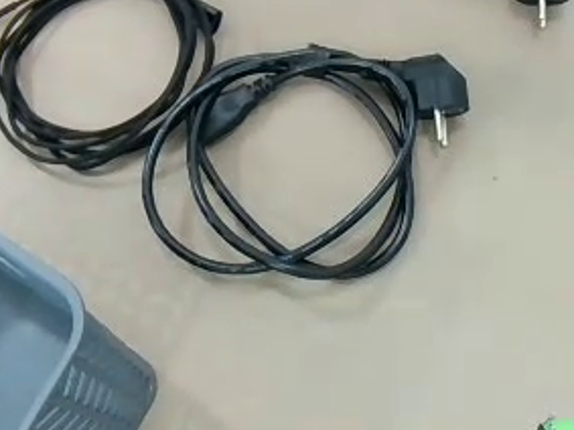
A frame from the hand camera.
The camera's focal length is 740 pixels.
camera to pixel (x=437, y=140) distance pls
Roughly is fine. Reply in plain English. The estimated depth of pixel (x=437, y=140) from the camera is 0.44 m.
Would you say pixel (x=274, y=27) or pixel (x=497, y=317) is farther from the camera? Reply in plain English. As for pixel (x=274, y=27) and pixel (x=497, y=317), the farther away is pixel (x=274, y=27).
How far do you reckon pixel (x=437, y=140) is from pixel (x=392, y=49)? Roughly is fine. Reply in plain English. The 3D distance between pixel (x=437, y=140) and pixel (x=392, y=49) comes to 0.07 m.
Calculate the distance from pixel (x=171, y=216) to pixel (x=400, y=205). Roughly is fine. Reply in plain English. Straight-line distance, pixel (x=171, y=216) to pixel (x=400, y=205): 0.14 m.
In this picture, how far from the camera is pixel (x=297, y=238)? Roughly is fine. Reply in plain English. From the viewpoint of this photo, pixel (x=297, y=238) is 0.43 m away.
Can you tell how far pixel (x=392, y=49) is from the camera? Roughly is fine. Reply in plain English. From the viewpoint of this photo, pixel (x=392, y=49) is 0.47 m away.
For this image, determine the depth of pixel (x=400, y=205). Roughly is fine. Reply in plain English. Pixel (x=400, y=205) appears at a camera distance of 0.42 m.
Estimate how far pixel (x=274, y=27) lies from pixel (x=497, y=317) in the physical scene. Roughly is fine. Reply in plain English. The 3D distance between pixel (x=497, y=317) and pixel (x=274, y=27) comes to 0.24 m.
